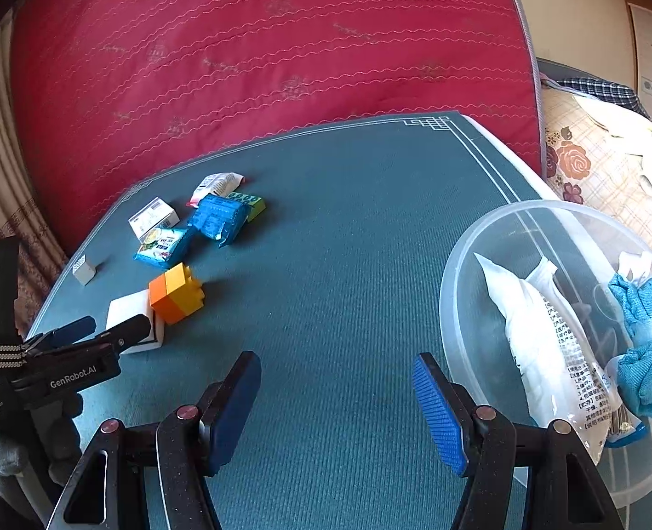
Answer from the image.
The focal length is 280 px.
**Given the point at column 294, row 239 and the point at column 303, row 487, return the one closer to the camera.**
The point at column 303, row 487.

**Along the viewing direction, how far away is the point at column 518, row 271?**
0.178 m.

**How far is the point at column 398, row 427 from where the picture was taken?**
0.130 m.

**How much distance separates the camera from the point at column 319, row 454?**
0.129 m.

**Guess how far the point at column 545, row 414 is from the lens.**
0.087 m.

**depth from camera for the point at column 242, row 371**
0.096 m.

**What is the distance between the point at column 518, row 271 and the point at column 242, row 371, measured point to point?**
0.197 m.

